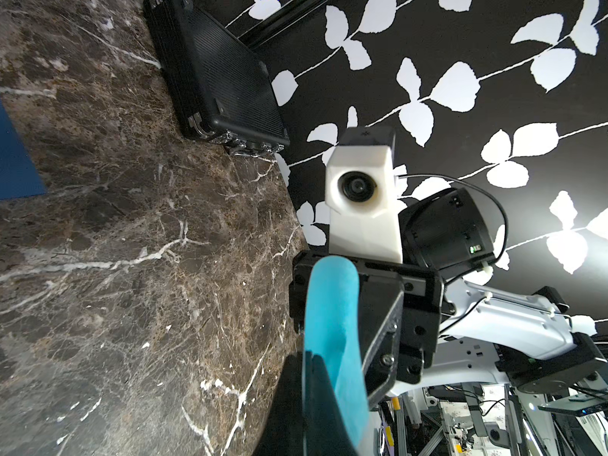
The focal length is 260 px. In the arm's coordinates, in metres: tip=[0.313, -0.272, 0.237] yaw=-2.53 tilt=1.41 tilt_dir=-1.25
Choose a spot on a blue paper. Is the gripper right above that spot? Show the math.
Blue paper: at (326, 342)
Where the gripper would land: (20, 418)
Gap right in the picture ≈ -0.005 m (measured in the arm's xy plane; from this camera angle, the point appears right of the landing spot)
Gap up in the picture ≈ 0.003 m
Picture right, in the arm's axes = (cos(yaw), sin(yaw)) = (cos(-2.53), sin(-2.53)) = (-0.819, -0.574)
Picture up, in the arm's axes = (-sin(yaw), cos(yaw)) = (0.574, -0.819)
Move = gap right * picture right + gap up * picture up = -0.005 * (-0.819, -0.574) + 0.003 * (0.574, -0.819) = (0.006, 0.000) m
Goal = tip + move = (0.313, -0.272) + (0.006, 0.000) = (0.319, -0.272) m
Distance to move = sqrt(0.006^2 + 0.000^2) = 0.006 m
Lined up (within 0.02 m)? 0.006 < 0.02, so yes
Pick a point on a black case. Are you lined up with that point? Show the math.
Black case: at (217, 75)
Where the gripper would land: (20, 418)
Gap right in the picture ≈ -0.038 m (measured in the arm's xy plane; from this camera angle, the point appears right of the landing spot)
Gap up in the picture ≈ 0.408 m
Picture right, in the arm's axes = (cos(yaw), sin(yaw)) = (cos(-2.53), sin(-2.53)) = (-0.819, -0.574)
Picture up, in the arm's axes = (-sin(yaw), cos(yaw)) = (0.574, -0.819)
Move = gap right * picture right + gap up * picture up = -0.038 * (-0.819, -0.574) + 0.408 * (0.574, -0.819) = (0.265, -0.312) m
Goal = tip + move = (0.313, -0.272) + (0.265, -0.312) = (0.578, -0.584) m
Distance to move = sqrt(0.265^2 + (-0.312)^2) = 0.409 m
Lined up (within 0.02 m)? 0.409 >= 0.02, so no
